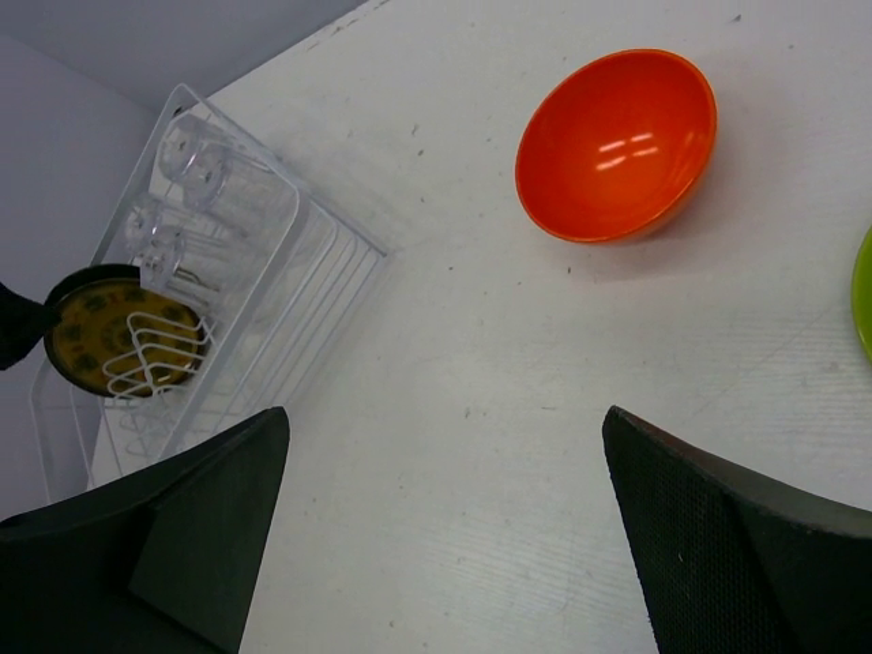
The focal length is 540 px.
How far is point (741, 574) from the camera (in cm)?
7.8
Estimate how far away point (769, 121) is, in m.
0.292
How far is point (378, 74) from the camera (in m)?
0.515
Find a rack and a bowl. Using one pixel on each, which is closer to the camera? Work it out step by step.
Rack: at (271, 314), depth ≈ 54.3 cm
Bowl: at (616, 143), depth ≈ 31.9 cm
Depths: 31.9 < 54.3
Closer to the camera: bowl
